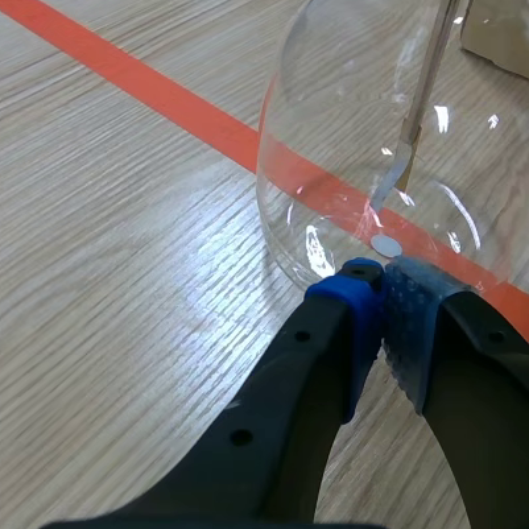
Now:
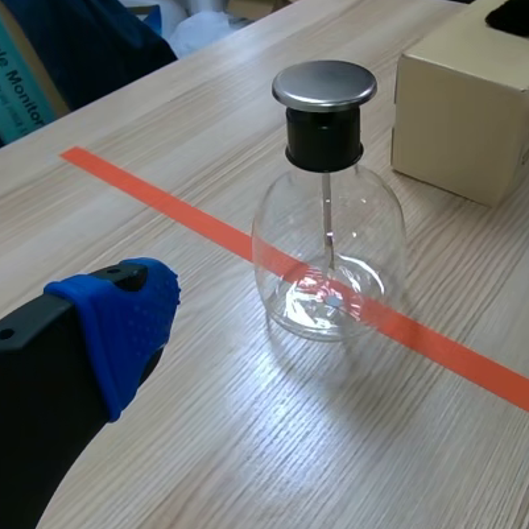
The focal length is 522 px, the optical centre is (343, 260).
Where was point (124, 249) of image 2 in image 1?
[7, 118]
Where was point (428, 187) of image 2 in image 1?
[518, 77]
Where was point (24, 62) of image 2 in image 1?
out of view
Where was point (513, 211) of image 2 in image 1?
out of view
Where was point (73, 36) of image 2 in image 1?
out of view
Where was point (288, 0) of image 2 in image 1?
out of view
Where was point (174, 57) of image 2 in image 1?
out of view
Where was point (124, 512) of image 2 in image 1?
out of view
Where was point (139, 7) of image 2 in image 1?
out of view
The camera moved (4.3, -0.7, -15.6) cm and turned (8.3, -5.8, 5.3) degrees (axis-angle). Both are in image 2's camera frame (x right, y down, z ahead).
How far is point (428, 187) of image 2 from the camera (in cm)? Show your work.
Match in image 1: (518, 77)
Lens distortion: small
With the camera's turn undone = (518, 77) rotated by (-8.3, 5.8, -5.3) degrees = (556, 136)
Parallax in x = 556 − 428 = 128 px
Pixels from centre = 556 − 343 = 213 px
Depth = (focal length × move right − pixels from centre × move ahead) ÷ parallax = (522 × 4.3 − 213 × (-15.6)) ÷ 128 = (2244.6 − (-3322.8)) ÷ 128 = 5567.4 ÷ 128 = 43.5 cm
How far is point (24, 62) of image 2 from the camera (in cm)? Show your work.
Match in image 1: out of view, so can't triangulate
Estimated depth ≈ 54.3 cm
